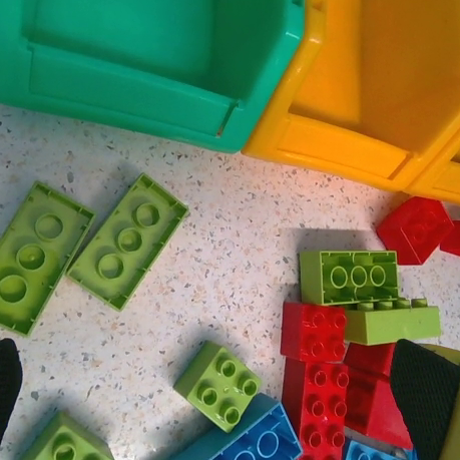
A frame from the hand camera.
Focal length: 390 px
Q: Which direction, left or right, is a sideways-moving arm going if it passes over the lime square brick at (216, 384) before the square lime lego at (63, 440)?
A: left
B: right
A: A
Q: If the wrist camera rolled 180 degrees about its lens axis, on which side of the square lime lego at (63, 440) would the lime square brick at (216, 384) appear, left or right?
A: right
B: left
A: B
